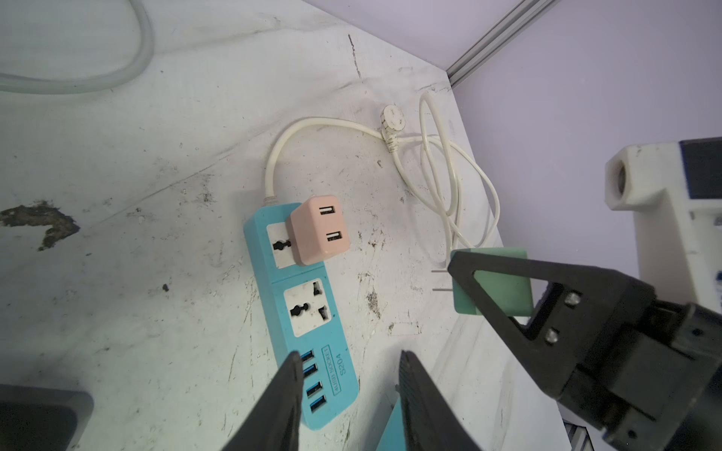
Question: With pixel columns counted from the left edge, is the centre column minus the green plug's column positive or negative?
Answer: negative

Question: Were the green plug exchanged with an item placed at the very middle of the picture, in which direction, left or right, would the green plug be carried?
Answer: left

